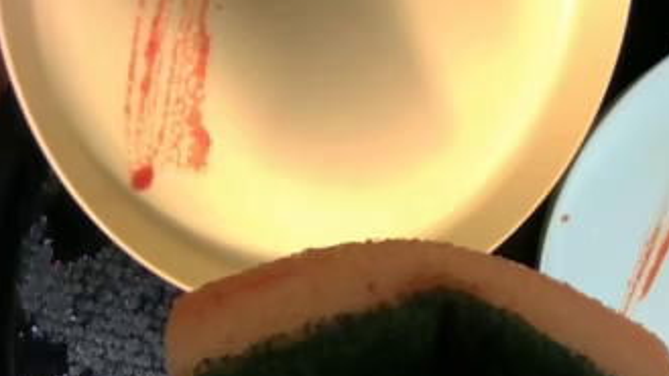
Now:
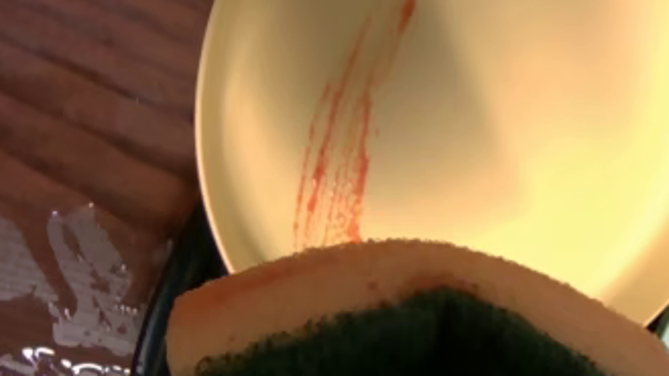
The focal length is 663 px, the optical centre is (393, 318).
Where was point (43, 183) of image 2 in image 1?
out of view
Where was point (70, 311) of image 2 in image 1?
out of view
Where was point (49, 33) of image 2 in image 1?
out of view
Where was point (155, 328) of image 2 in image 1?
out of view
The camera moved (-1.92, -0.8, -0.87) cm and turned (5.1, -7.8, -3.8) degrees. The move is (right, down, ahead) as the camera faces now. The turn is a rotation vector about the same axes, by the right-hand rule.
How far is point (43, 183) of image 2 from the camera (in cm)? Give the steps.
Match in image 1: out of view, so can't triangulate
Depth by eye ≈ 19.9 cm
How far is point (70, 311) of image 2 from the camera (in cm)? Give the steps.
Match in image 1: out of view, so can't triangulate
Depth by eye ≈ 21.2 cm
